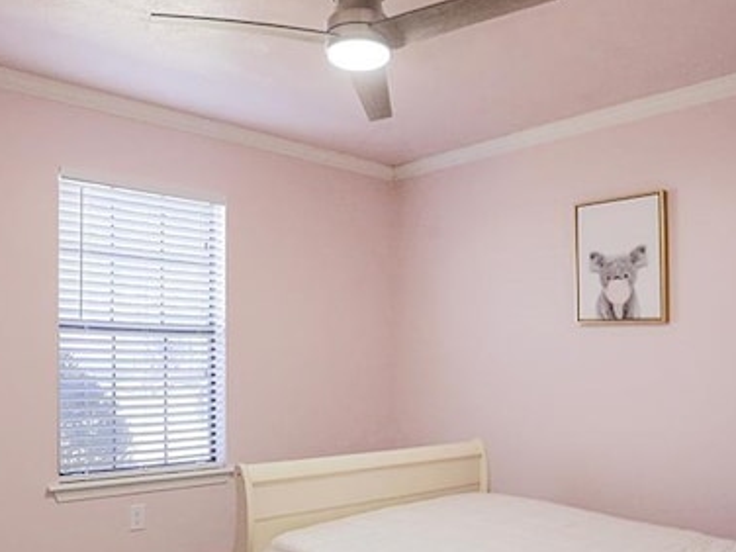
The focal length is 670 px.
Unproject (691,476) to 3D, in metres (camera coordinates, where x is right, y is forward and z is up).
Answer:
(1.54, 3.21, -0.96)

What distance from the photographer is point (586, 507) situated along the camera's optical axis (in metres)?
3.55

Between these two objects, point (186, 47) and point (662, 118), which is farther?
point (662, 118)

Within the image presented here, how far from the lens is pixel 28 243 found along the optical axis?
3132 millimetres

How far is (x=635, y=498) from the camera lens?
3384 millimetres

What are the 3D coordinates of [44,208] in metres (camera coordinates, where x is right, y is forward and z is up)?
(-1.56, 3.20, 0.32)

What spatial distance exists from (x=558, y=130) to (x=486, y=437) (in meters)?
1.83

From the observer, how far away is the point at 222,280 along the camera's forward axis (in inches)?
151

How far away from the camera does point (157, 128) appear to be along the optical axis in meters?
3.63

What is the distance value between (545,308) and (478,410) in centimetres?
77

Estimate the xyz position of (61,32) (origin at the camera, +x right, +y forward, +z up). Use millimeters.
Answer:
(-1235, 2730, 973)

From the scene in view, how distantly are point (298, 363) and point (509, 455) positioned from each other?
1.38 meters

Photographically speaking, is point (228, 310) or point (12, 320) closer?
point (12, 320)

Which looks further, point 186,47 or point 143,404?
point 143,404

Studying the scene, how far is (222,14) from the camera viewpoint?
8.49ft

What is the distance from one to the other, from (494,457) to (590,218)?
4.89 ft

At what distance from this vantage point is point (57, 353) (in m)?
3.16

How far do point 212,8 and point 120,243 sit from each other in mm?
1418

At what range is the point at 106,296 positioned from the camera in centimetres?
338

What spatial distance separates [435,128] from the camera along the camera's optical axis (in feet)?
13.0

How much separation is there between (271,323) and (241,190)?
2.63 ft
